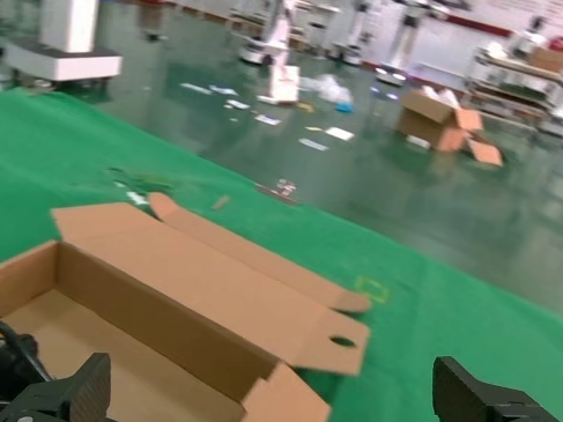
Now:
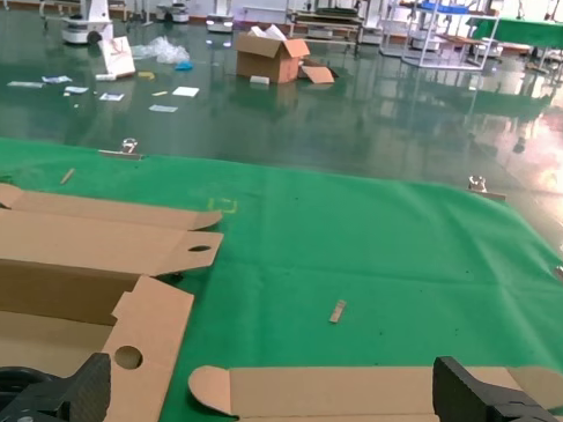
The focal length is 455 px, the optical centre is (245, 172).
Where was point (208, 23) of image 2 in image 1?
[378, 71]
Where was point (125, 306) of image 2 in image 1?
[258, 401]
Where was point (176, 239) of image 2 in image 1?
[316, 316]
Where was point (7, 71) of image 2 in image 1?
[184, 72]
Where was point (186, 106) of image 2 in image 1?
[334, 147]
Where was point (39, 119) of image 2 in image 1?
[198, 123]
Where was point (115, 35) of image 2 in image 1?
[286, 62]
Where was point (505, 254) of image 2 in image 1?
out of view
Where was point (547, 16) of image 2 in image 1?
out of view
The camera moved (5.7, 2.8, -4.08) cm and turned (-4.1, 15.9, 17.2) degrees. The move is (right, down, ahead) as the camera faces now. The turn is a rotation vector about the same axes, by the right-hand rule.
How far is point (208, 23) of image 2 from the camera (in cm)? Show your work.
Same point in image 1: (378, 71)
Lens distortion: small
Corrected for the turn = (378, 71) rotated by (4.1, -15.9, -17.2) degrees = (211, 24)
Disparity in x = 211 - 208 = 3 px, too small to triangulate
Depth by eye ≈ 565.1 cm
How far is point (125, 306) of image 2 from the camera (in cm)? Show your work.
Same point in image 1: (258, 401)
Lens distortion: small
Corrected for the turn = (258, 401) rotated by (4.1, -15.9, -17.2) degrees = (195, 369)
Disparity in x = 195 - 125 = 70 px
Pixels from centre = 195 - 245 = -50 px
Depth = (focal length × move right - pixels from centre × move ahead) / disparity = (455 × 5.7 - (-50) × (-4.08)) / 70 = (2593.5 - 204) / 70 = 2389.5 / 70 = 34.1 cm
